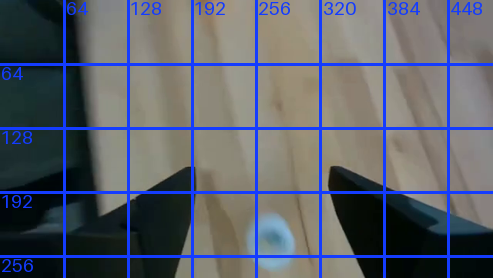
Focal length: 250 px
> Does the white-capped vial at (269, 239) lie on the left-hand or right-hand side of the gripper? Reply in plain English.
Horizontally, the white-capped vial at (269, 239) is offset from the gripper to the right.
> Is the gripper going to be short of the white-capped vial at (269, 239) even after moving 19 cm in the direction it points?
No.
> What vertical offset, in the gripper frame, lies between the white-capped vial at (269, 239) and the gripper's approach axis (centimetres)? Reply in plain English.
Measured in the wrist cam image, the white-capped vial at (269, 239)'s vertical distance from the end effector's aim line is 10.9 cm down.
